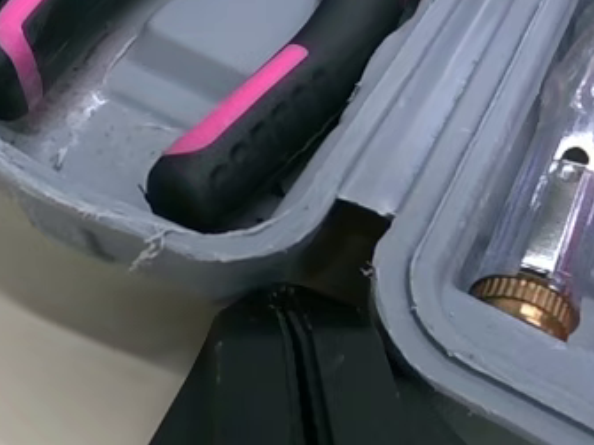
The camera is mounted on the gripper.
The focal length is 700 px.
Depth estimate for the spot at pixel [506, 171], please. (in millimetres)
Around 98 millimetres
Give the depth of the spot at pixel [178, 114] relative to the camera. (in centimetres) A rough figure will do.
Around 11 centimetres
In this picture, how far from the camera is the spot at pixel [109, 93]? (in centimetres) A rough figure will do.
Around 11 centimetres
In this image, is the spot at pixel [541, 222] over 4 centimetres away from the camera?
Yes
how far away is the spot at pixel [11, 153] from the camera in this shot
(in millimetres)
Around 86 millimetres
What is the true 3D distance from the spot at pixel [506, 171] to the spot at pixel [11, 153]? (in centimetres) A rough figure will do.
Around 7 centimetres
